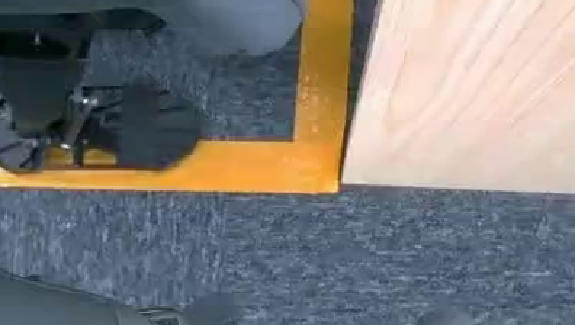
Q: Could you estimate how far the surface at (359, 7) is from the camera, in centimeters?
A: 81.2 centimeters from the camera.
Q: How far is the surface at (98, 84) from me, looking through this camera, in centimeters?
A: Maybe 79.9 centimeters.
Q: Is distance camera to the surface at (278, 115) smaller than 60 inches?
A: Yes.
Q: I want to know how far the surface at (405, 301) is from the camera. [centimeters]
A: Roughly 73.0 centimeters.
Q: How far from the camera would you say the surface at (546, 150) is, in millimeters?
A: It's about 546 millimeters away.
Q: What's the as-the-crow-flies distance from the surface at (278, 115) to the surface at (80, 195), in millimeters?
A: I get 260 millimeters.
